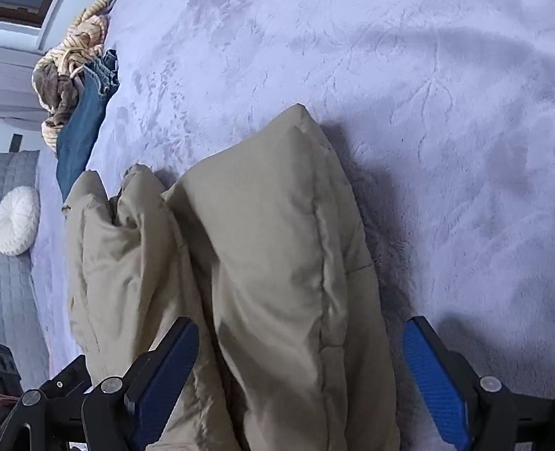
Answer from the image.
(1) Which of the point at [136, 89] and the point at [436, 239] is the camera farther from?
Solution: The point at [136, 89].
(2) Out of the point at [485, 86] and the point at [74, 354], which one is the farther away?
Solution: The point at [74, 354].
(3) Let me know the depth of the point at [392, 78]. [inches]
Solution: 6.2 inches.
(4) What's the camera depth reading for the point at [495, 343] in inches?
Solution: 4.2 inches.
